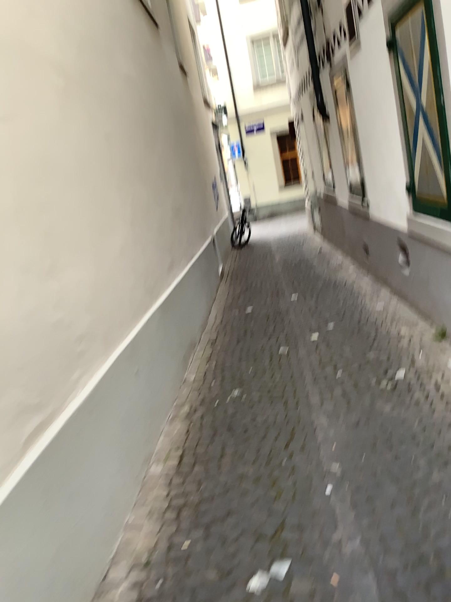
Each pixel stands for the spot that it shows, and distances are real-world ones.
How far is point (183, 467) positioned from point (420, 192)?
2691 mm

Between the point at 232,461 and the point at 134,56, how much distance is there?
3641mm

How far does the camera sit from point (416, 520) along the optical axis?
2096 mm

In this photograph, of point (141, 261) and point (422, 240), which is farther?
point (422, 240)

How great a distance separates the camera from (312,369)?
3928 mm

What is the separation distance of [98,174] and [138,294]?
2.81ft

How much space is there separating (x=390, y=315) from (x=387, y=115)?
1.81 metres

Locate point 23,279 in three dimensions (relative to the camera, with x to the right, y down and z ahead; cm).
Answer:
(-77, -7, 190)

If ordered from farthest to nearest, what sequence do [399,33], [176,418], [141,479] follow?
[399,33]
[176,418]
[141,479]

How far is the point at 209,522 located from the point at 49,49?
2389 mm

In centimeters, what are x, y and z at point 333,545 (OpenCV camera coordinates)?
(44, 102, 207)

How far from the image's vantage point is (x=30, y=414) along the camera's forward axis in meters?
1.80

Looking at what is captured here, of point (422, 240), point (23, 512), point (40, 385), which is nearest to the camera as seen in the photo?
point (23, 512)

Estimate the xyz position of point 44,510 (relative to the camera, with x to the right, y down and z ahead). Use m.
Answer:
(-0.62, 0.72, 1.72)

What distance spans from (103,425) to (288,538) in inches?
38.3

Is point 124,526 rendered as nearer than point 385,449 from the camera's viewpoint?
Yes

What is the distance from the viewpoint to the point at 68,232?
2.40 metres

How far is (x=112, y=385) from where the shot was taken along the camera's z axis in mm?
2582

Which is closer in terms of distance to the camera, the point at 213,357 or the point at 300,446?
the point at 300,446

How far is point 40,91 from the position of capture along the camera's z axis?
90.0 inches

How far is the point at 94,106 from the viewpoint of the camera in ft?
9.99

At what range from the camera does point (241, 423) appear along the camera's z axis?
10.6 feet

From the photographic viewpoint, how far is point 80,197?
8.60 ft
